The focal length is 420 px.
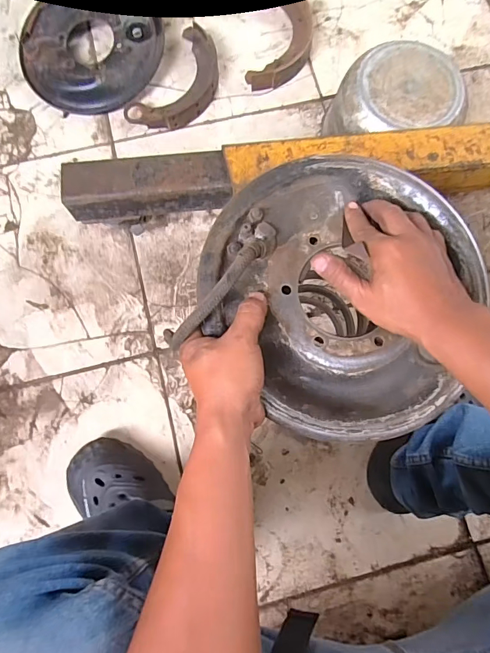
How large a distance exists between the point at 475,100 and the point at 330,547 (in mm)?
838

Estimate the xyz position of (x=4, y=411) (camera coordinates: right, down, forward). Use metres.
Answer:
(-0.385, 0.137, 0.667)

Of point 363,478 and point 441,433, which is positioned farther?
point 363,478

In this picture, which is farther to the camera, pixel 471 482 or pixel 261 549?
pixel 261 549

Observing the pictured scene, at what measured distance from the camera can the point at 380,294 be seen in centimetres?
34.7

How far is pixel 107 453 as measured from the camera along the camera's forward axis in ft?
1.965

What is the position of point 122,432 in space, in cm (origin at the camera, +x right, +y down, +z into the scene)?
(-19.4, 16.8, 66.0)

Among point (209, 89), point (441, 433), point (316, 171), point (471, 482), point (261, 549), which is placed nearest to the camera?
point (316, 171)

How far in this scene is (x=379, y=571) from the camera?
0.619 m

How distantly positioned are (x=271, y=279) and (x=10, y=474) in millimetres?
538

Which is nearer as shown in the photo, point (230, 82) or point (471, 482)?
point (471, 482)

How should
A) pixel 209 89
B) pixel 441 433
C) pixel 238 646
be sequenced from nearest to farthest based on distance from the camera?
pixel 238 646
pixel 441 433
pixel 209 89

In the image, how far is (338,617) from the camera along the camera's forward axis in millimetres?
607

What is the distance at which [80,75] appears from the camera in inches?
29.21

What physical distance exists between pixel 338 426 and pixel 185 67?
74.6cm

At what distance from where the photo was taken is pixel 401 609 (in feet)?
2.001

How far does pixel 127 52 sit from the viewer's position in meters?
0.738

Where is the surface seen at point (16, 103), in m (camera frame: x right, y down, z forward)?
(-0.422, -0.411, 0.768)

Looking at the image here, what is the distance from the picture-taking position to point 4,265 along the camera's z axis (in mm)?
716

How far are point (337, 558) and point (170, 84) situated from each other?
86.1cm

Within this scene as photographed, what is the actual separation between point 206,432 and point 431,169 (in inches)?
19.53

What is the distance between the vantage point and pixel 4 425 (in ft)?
2.174

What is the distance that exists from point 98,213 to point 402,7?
73.4 cm
